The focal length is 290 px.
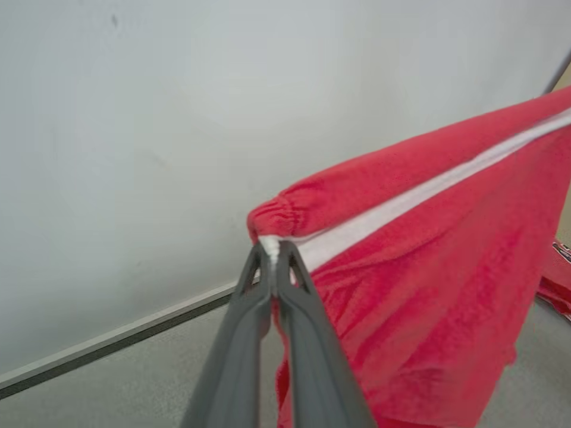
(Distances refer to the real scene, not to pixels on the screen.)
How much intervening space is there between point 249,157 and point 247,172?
2.4 cm

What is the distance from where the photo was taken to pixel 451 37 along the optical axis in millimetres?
417

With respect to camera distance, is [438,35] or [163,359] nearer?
[163,359]

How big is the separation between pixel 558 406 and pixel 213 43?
1.654 ft

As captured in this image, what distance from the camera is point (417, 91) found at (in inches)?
17.86

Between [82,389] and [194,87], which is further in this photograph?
[194,87]

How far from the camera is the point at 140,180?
35.6 centimetres

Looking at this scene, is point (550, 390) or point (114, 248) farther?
point (114, 248)

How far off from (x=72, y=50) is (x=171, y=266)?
0.33 meters

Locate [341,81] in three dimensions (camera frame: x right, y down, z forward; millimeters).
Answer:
(73, -175, 385)

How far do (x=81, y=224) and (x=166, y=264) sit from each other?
0.15 meters

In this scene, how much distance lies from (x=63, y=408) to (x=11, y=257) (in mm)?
228

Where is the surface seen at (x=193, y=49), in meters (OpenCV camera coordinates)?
(-0.095, -0.169, 0.288)

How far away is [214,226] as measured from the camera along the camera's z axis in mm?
458

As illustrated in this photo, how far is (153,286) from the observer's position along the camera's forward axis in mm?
488

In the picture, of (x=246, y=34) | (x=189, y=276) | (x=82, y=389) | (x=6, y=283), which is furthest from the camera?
(x=189, y=276)

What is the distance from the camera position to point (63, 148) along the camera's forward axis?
29.5cm

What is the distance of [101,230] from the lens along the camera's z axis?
37.8 cm

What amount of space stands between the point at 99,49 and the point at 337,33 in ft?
0.84

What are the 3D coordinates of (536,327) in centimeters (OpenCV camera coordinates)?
(30.6, 13.9, 37.0)

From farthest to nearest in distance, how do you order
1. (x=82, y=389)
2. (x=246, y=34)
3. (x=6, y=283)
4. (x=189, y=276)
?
(x=189, y=276), (x=6, y=283), (x=246, y=34), (x=82, y=389)

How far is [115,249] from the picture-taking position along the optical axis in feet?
1.34

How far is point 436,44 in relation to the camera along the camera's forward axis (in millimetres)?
412
